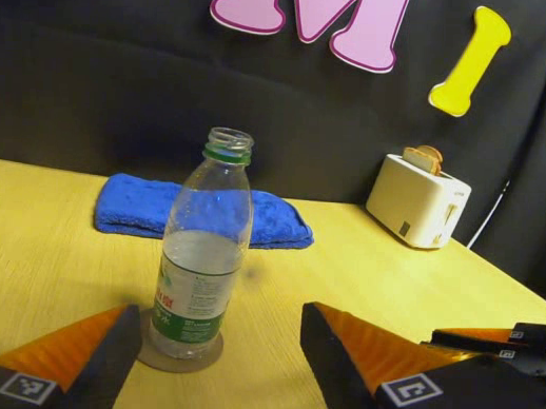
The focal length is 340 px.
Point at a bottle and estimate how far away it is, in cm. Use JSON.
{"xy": [208, 231], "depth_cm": 20.4}
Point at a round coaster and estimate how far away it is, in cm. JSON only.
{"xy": [156, 359], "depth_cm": 22.8}
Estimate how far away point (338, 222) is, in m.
0.614
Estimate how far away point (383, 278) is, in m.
0.436
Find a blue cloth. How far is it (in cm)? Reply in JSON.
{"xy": [133, 205], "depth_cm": 45.1}
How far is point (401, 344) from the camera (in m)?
0.094
